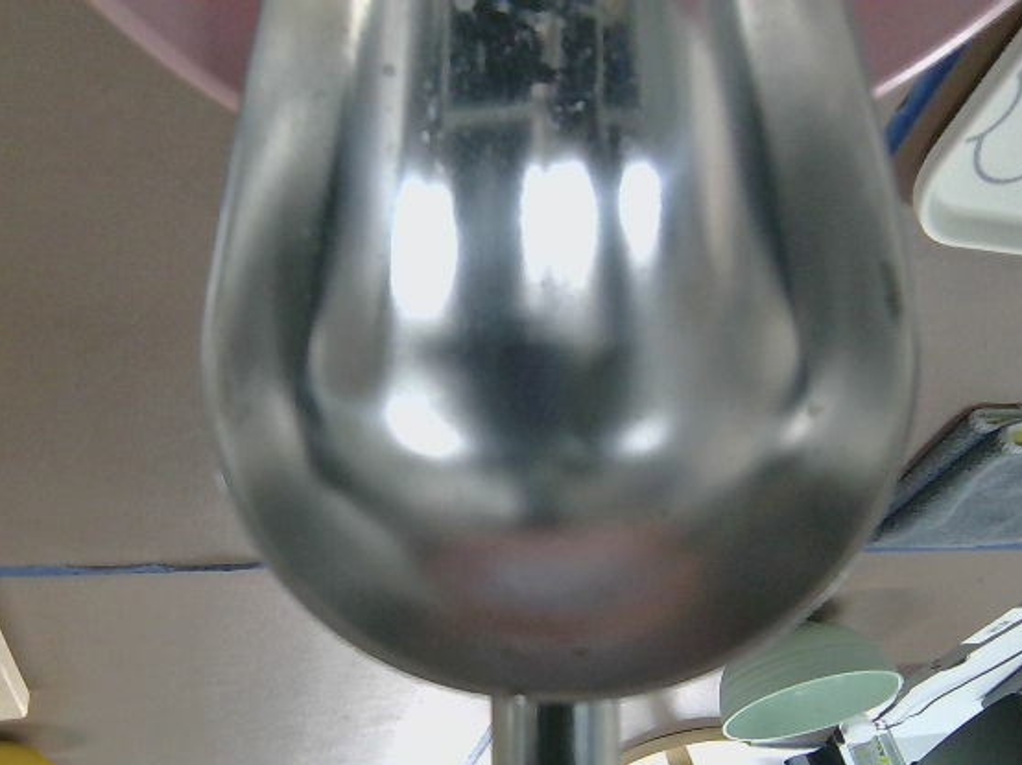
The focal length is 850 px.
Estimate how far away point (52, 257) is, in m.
0.277
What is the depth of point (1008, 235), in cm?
33.0
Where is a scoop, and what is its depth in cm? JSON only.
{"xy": [558, 336], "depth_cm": 10.4}
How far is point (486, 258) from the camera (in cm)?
10.3
